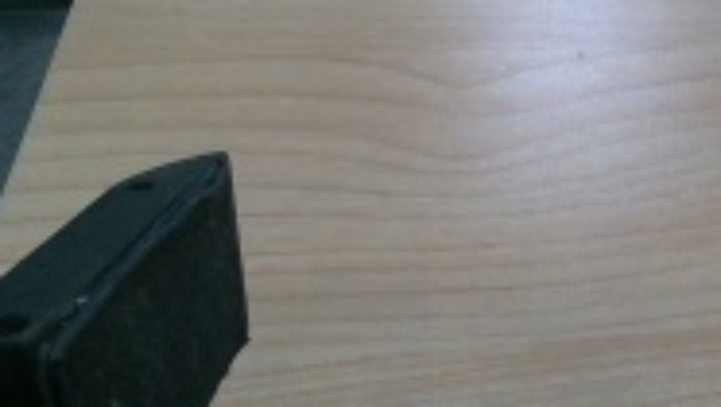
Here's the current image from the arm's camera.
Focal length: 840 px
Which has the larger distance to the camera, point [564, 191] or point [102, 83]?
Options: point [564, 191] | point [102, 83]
point [102, 83]
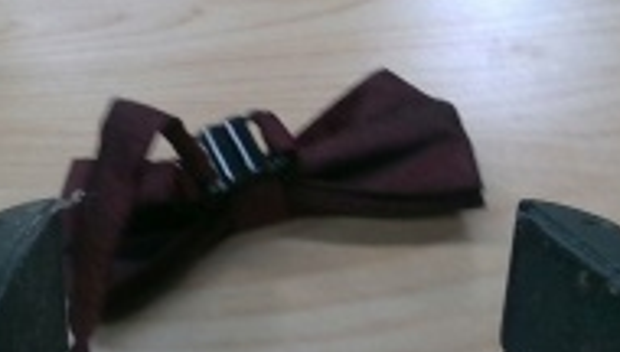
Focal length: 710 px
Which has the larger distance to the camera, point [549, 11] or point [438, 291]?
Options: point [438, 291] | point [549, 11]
point [549, 11]
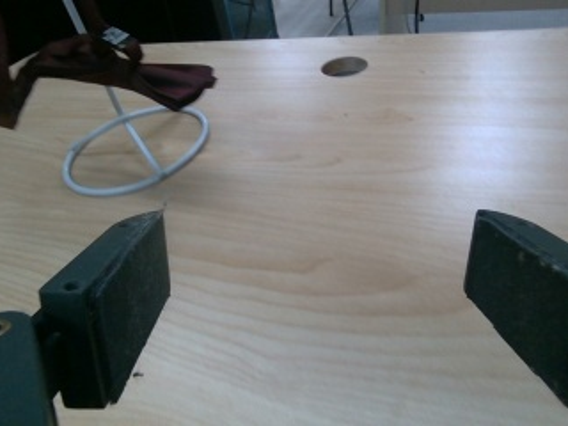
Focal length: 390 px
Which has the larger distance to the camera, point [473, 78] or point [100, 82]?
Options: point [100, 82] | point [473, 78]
point [473, 78]
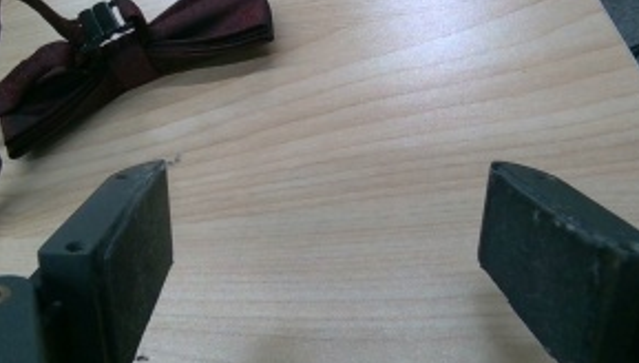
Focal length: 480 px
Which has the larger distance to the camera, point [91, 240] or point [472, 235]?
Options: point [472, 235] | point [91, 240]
point [472, 235]
